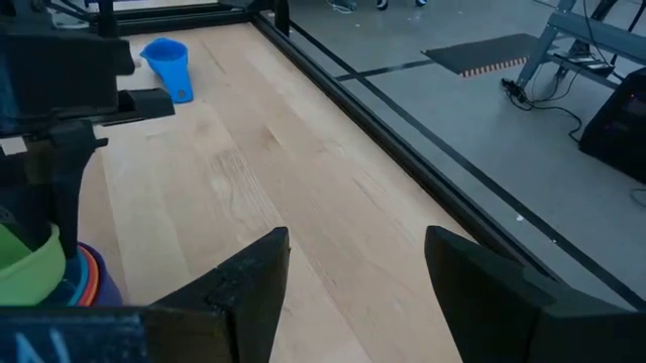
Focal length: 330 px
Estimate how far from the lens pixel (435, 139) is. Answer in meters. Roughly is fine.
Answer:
1.91 meters.
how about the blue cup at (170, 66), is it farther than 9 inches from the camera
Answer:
Yes.
